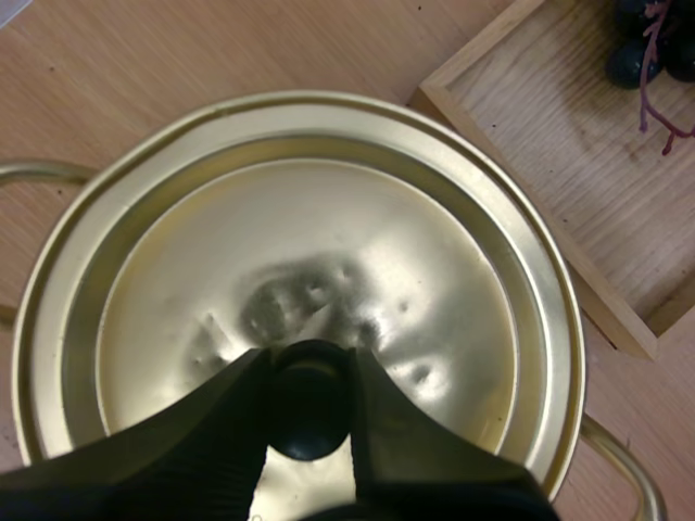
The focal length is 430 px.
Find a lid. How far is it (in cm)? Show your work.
Pixel: (278, 219)
Edges: (36, 267), (575, 303)
Apparent size = √((575 − 36)² + (303 − 267)²) = 540 px
True size ≈ 16.4 cm
Distance = focal length × true size ÷ apparent size = 430 × 16.4 ÷ 540 = 13.1 cm
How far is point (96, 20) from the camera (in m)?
0.19
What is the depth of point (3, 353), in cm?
19.5
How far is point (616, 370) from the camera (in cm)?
21.0
